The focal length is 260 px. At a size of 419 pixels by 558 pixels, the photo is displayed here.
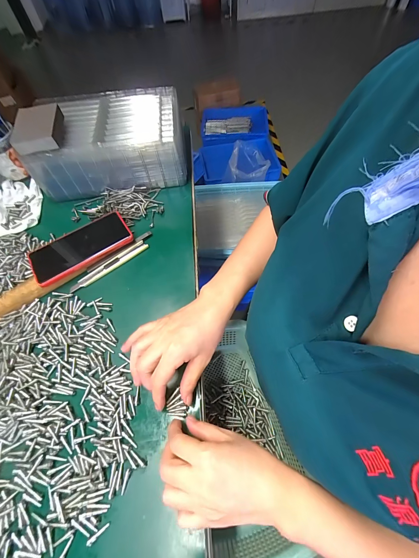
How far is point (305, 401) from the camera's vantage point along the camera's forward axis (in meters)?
0.203

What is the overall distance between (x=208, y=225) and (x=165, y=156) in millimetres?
364

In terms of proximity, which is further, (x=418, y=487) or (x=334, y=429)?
(x=334, y=429)

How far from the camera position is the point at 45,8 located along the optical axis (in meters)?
1.609

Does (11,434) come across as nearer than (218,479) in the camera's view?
No

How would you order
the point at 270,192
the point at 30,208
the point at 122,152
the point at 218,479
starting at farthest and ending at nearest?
1. the point at 30,208
2. the point at 122,152
3. the point at 270,192
4. the point at 218,479

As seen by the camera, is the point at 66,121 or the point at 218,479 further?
the point at 66,121

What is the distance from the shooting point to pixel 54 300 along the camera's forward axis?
0.401m

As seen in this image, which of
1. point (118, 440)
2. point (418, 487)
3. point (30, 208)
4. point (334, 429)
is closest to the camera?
point (418, 487)

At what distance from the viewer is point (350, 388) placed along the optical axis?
18.1 centimetres

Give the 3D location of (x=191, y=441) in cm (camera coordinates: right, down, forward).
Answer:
(-1.7, 16.2, 25.5)

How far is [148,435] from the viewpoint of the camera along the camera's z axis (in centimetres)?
30.6

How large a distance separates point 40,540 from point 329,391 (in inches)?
12.91

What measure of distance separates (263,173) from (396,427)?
3.509 ft

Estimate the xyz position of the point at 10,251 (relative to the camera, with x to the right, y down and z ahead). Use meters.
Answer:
(-0.334, -0.046, 0.431)

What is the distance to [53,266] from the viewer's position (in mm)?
754

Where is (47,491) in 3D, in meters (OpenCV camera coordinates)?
(-0.178, 0.235, 0.283)

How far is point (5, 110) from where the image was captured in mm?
1509

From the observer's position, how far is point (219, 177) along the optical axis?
1.240 m

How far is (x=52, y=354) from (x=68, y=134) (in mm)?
364

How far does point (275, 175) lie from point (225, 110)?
60.2 cm

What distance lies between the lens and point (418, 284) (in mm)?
155

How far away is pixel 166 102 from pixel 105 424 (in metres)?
0.545
